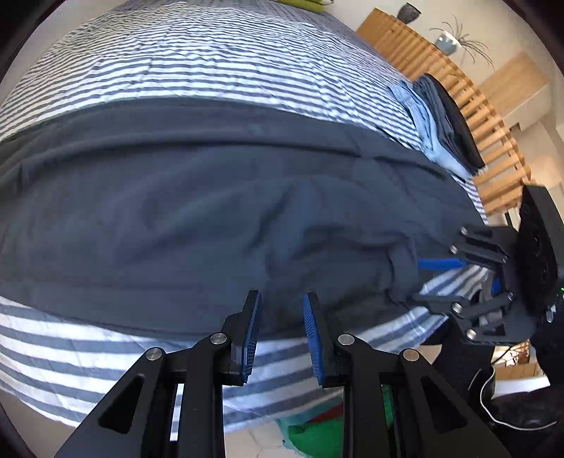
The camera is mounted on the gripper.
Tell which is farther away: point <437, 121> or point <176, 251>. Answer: point <437, 121>
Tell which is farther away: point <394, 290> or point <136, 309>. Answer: point <394, 290>
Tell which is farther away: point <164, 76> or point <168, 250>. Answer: point <164, 76>
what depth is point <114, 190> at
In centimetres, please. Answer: 15.1
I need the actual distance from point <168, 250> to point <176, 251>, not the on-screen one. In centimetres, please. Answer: 0.7
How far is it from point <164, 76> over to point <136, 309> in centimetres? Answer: 30.4
